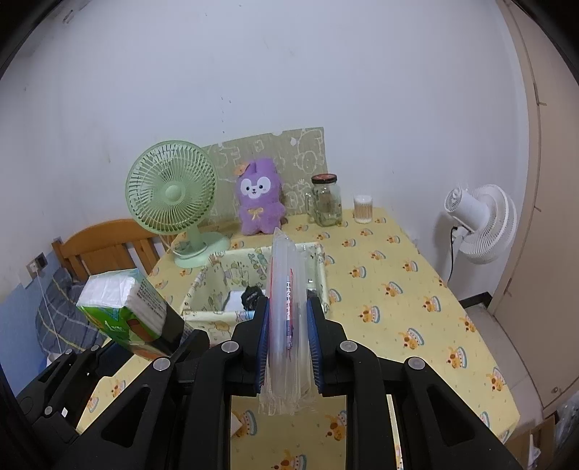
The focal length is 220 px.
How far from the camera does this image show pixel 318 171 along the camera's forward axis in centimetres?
67.2

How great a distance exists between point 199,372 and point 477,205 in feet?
2.641

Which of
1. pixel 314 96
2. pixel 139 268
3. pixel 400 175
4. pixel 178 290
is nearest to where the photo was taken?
pixel 178 290

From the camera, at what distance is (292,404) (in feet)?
0.314

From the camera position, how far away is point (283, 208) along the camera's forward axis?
0.643 m

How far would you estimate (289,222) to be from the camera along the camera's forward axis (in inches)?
27.37

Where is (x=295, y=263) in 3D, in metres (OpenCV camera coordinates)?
(0.004, 0.009, 0.131)

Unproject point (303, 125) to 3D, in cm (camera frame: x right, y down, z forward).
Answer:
(4.7, -36.6, 59.9)

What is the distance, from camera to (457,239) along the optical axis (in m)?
0.606

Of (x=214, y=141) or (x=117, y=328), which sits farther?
(x=214, y=141)

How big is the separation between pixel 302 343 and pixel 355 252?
42.1 cm

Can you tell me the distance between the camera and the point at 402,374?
64 millimetres

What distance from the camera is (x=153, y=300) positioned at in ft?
0.313

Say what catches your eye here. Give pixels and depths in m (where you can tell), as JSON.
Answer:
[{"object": "green fan", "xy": [172, 191], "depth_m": 0.407}, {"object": "fabric storage box", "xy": [214, 278], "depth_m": 0.372}, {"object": "clear zip bag pack", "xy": [287, 307]}, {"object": "worktop", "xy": [415, 289], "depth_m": 0.362}]

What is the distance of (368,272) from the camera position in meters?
0.430

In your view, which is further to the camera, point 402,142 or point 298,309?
point 402,142

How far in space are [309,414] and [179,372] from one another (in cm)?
22.6

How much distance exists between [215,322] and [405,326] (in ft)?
0.916
